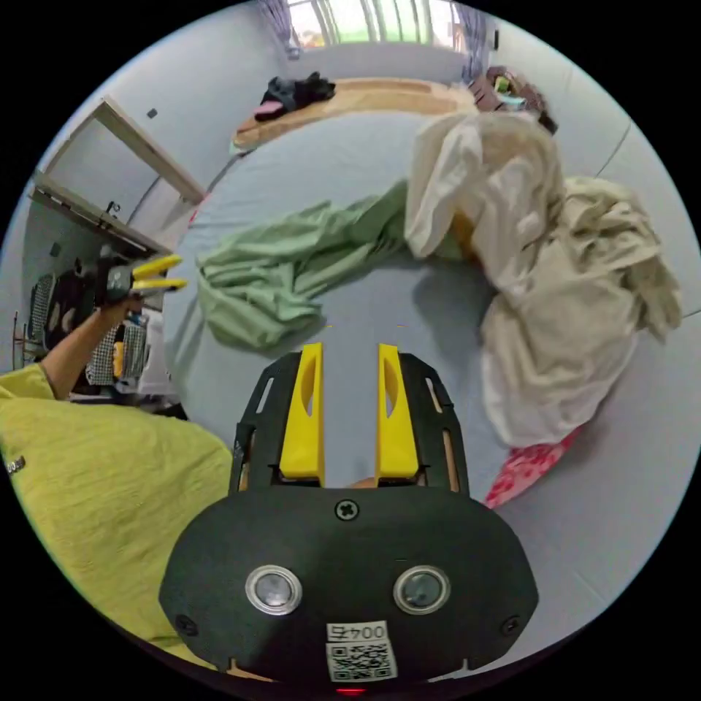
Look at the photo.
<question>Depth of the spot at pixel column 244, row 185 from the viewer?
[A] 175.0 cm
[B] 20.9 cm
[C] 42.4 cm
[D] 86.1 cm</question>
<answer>C</answer>
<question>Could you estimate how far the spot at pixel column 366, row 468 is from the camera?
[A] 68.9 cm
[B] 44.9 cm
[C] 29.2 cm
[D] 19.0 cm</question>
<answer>C</answer>
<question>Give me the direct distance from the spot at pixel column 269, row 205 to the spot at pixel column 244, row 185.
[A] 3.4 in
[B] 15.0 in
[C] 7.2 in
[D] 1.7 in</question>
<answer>C</answer>
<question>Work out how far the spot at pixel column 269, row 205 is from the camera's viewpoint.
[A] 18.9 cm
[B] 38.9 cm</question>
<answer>B</answer>
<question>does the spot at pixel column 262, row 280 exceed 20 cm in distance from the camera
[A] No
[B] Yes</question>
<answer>B</answer>
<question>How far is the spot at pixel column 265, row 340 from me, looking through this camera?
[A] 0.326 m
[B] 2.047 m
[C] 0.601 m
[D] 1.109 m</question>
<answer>A</answer>
